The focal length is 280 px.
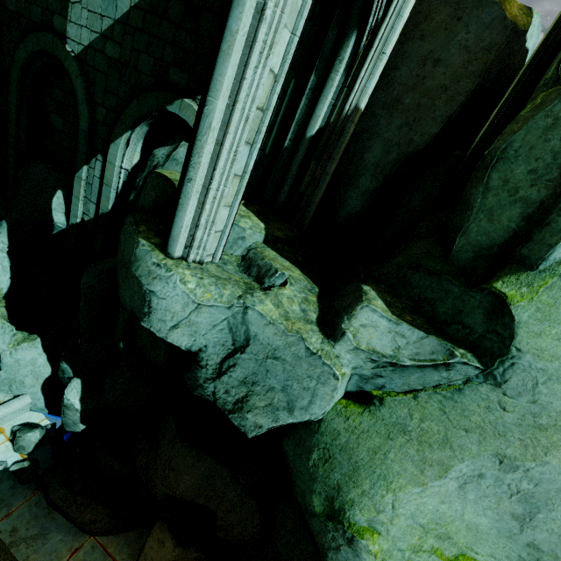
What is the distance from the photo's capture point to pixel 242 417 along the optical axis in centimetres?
406

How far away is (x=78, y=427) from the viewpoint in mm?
8500

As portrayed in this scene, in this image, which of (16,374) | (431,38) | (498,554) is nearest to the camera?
(498,554)

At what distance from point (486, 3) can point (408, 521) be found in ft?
26.6

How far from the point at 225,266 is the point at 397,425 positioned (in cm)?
320

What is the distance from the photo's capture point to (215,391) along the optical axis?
418 cm

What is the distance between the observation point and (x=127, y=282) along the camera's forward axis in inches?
170

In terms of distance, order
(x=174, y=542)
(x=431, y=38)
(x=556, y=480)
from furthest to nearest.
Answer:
1. (x=174, y=542)
2. (x=431, y=38)
3. (x=556, y=480)

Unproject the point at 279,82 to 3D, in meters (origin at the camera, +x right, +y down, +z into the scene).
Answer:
(-0.02, -2.38, 3.38)

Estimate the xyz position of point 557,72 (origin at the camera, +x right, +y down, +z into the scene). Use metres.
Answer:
(3.43, -2.57, 3.47)

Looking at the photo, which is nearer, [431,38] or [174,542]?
[431,38]

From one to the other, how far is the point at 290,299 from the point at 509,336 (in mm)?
2546

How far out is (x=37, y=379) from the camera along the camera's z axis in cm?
960

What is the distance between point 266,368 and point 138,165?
299 inches

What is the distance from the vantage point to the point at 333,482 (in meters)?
3.35

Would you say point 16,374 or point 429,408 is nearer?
point 429,408

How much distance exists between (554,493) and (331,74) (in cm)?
660

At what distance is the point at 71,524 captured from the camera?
7.91m

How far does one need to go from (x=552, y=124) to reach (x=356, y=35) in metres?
3.55

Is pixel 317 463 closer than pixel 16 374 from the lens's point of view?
Yes

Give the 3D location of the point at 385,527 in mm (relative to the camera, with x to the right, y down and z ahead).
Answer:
(1141, 2687, 3055)

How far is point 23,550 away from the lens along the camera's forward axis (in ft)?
23.6

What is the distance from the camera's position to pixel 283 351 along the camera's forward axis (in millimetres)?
3629
